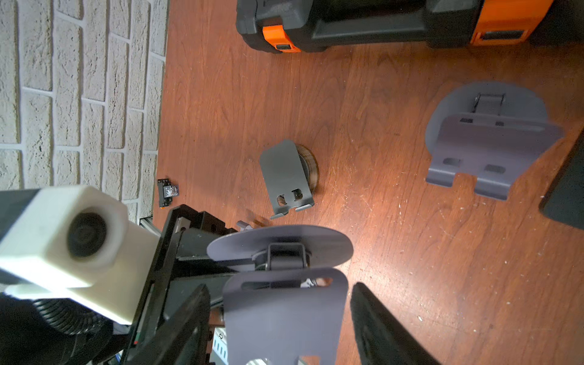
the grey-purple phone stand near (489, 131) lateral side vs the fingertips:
right
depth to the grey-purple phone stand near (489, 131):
141 mm
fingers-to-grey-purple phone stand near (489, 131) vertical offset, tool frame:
up 53 mm
